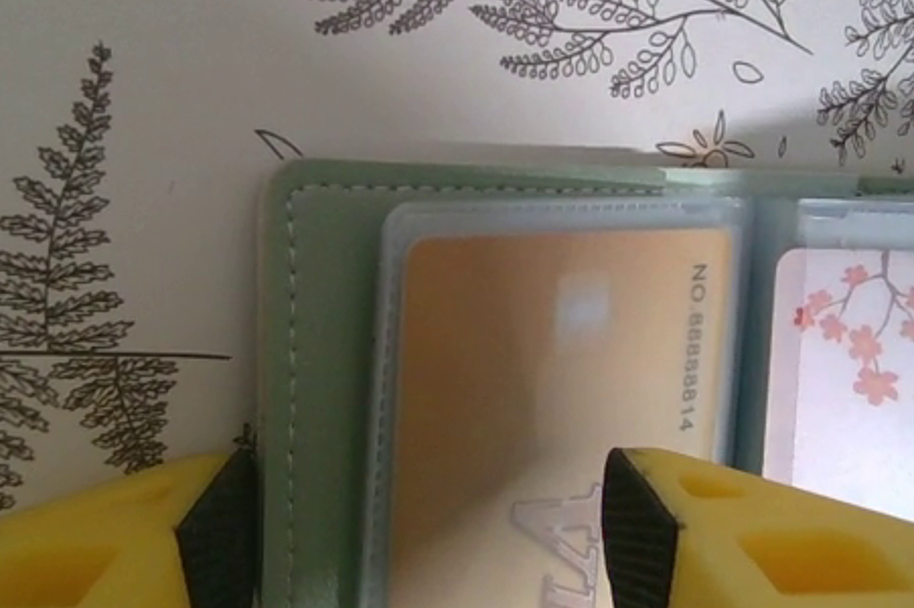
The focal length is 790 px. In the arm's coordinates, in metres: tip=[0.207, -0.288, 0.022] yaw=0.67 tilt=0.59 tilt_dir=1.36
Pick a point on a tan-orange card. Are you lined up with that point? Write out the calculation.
Tan-orange card: at (558, 347)
Spot straight below the gripper: (416, 473)
Offset right in the image ~ 0.020 m
Offset up in the image ~ 0.014 m
Image right, in the arm's axes = (cos(yaw), sin(yaw)) = (cos(0.67), sin(0.67)) = (0.784, 0.621)
Image up, in the arm's axes = (-sin(yaw), cos(yaw)) = (-0.621, 0.784)
Move = offset right * image right + offset up * image up = 0.020 * (0.784, 0.621) + 0.014 * (-0.621, 0.784) = (0.007, 0.023) m
New position = tip + move = (0.207, -0.288) + (0.007, 0.023) = (0.214, -0.265) m
Length of the move = sqrt(0.007**2 + 0.023**2) = 0.024 m
Lined up (within 0.02 m)? 0.024 >= 0.02, so no
